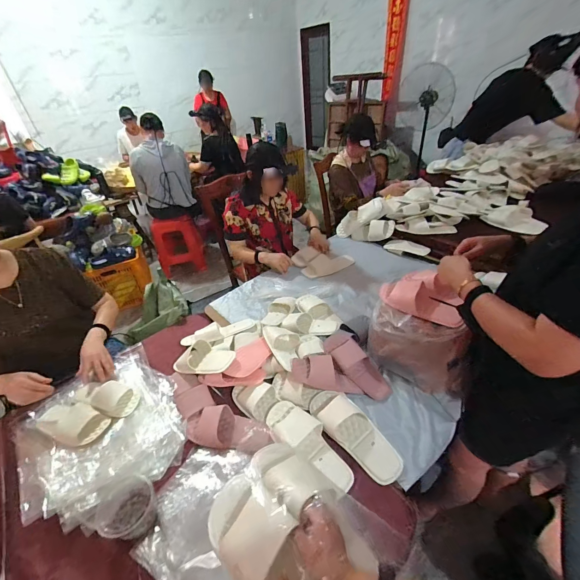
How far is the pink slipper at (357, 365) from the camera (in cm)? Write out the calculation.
Opposite edges: (331, 335), (384, 400)
True size across the view ≈ 26.1 cm
Size in pixels = √((384 - 331)² + (400 - 335)²) = 84 px
Focal length ≈ 300 px
Distance = focal length · true size / size in pixels = 300 · 26.1 / 84 = 93.2 cm
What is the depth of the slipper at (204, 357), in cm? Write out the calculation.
Opposite edges: (178, 359), (234, 359)
True size across the view ≈ 18.1 cm
Size in pixels = 234 - 178 = 56 px
Distance = focal length · true size / size in pixels = 300 · 18.1 / 56 = 97.0 cm
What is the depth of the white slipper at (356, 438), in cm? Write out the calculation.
Opposite edges: (317, 394), (399, 477)
True size across the view ≈ 30.7 cm
Size in pixels = √((399 - 317)² + (477 - 394)²) = 117 px
Distance = focal length · true size / size in pixels = 300 · 30.7 / 117 = 78.7 cm
